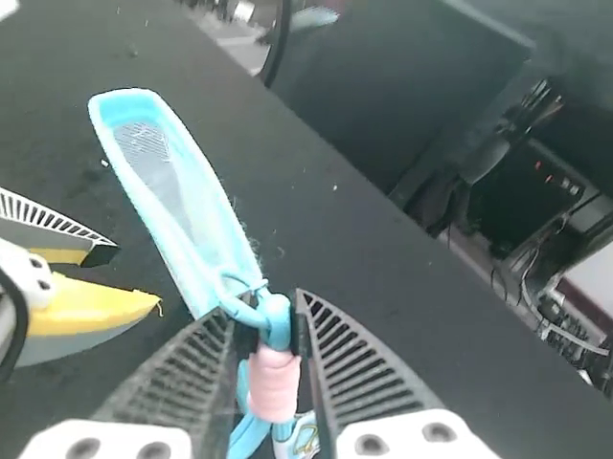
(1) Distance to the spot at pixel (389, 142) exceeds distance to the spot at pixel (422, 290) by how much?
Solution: 26.5 centimetres.
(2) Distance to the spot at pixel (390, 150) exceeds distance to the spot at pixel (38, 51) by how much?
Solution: 24.1 centimetres.
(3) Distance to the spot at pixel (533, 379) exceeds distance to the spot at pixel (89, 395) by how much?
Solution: 13.1 centimetres.
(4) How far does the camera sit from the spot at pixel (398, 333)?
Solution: 38.9 centimetres.
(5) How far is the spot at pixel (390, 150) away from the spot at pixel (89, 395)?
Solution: 55.3 centimetres.
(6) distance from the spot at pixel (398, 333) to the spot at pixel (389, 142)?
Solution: 38.9 centimetres.
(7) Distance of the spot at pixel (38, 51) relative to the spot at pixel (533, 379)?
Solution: 60.2 centimetres.
